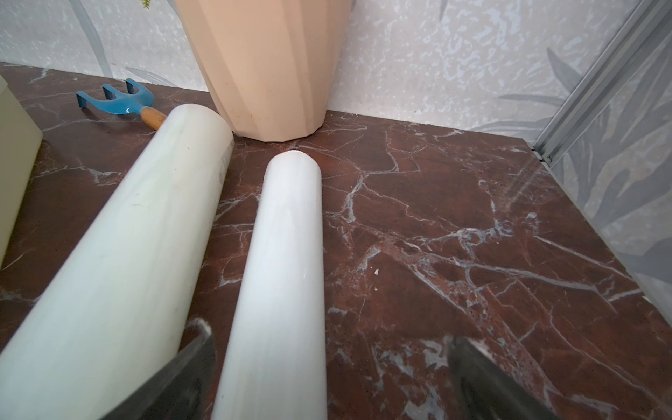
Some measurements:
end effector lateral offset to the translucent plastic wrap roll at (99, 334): Left: 11.2 cm
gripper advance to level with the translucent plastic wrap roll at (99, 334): 1.4 cm
